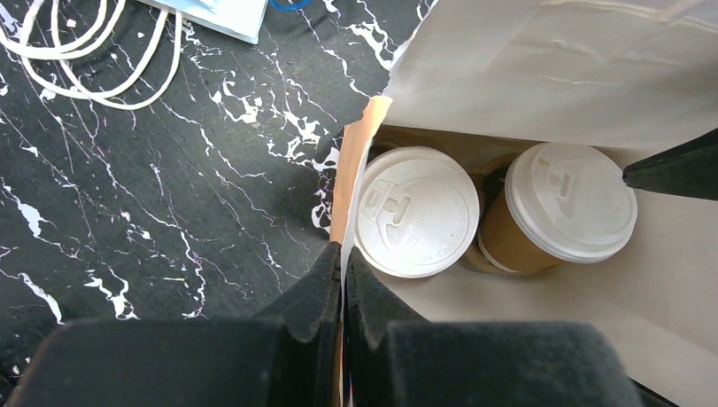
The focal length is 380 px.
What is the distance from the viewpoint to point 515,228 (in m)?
0.27

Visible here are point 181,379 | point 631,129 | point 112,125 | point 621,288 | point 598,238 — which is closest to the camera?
point 181,379

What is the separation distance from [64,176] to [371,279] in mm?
311

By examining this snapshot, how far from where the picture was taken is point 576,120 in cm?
19.5

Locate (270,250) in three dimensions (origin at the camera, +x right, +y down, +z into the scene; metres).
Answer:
(-0.081, 0.043, 0.347)

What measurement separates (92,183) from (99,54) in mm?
102

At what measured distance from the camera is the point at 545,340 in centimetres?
3.3

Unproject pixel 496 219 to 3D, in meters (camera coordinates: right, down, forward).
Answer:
(0.104, 0.012, 0.292)

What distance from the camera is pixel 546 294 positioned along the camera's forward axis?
0.31 metres

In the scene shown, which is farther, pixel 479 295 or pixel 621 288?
pixel 479 295

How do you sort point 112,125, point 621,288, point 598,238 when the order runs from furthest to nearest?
1. point 112,125
2. point 621,288
3. point 598,238

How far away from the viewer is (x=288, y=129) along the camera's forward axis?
338 millimetres

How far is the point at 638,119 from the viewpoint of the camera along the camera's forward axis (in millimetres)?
189

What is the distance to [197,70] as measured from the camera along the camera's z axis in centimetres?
31.4

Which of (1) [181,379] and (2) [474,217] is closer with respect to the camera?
(1) [181,379]

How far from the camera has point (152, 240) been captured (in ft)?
1.05

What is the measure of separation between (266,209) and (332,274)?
0.810 ft

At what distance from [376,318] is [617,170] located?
251 millimetres

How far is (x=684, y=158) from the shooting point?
153mm

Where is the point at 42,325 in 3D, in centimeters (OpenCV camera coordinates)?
(-26.2, 10.1, 30.6)

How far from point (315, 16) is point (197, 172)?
169 mm

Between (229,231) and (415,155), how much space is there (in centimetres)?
18.3
